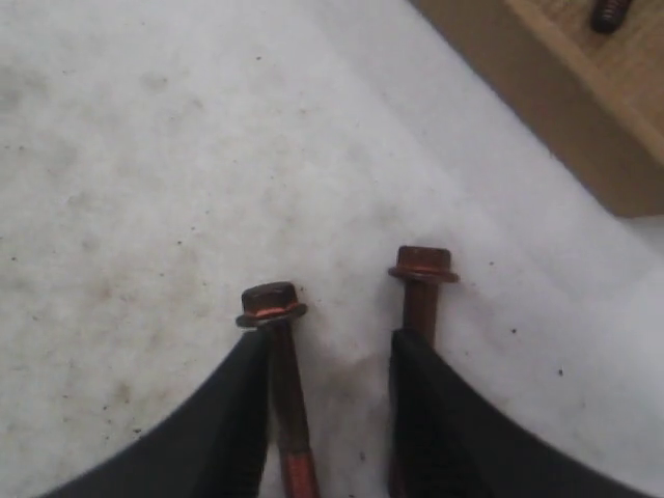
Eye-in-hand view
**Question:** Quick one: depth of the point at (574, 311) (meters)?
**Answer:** About 0.160 m.

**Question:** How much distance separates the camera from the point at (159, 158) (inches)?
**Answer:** The camera is 6.2 in from the point at (159, 158).

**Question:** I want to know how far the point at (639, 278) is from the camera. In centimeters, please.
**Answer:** I'd estimate 16.3 cm.

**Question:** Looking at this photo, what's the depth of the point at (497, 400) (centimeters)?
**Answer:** 15.7 cm.

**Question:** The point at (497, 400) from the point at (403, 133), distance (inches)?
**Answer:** My estimate is 3.5 in.

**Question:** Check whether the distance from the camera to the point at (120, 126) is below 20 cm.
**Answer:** Yes

